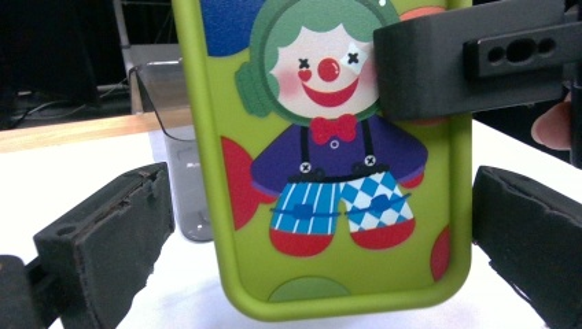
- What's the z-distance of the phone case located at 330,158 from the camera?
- Approximately 3.0 in.
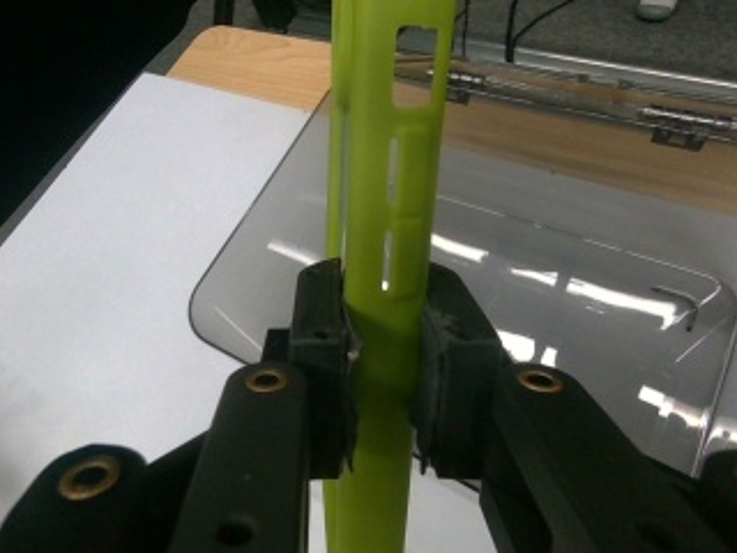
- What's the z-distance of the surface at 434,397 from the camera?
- Approximately 3.2 in.
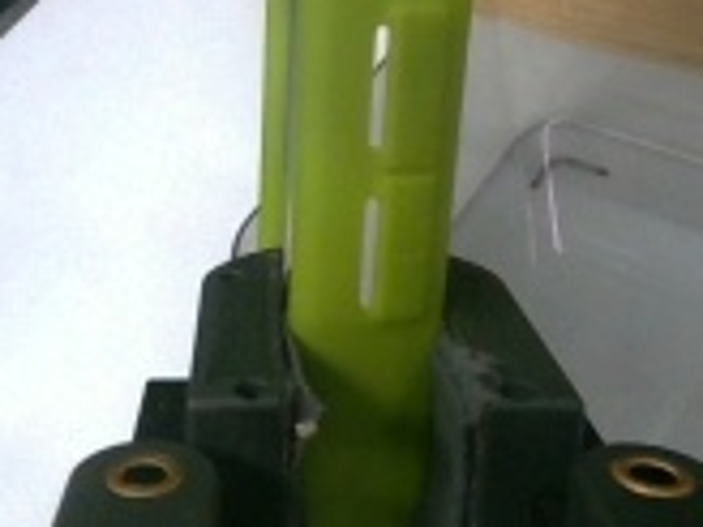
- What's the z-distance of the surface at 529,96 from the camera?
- Approximately 15.6 in.
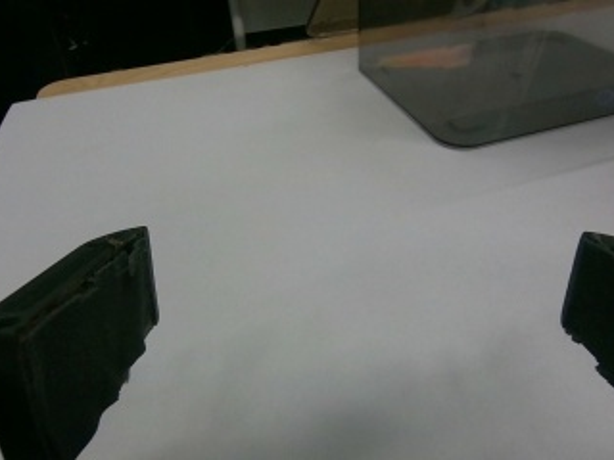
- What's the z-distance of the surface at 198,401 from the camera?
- Approximately 6.1 in.
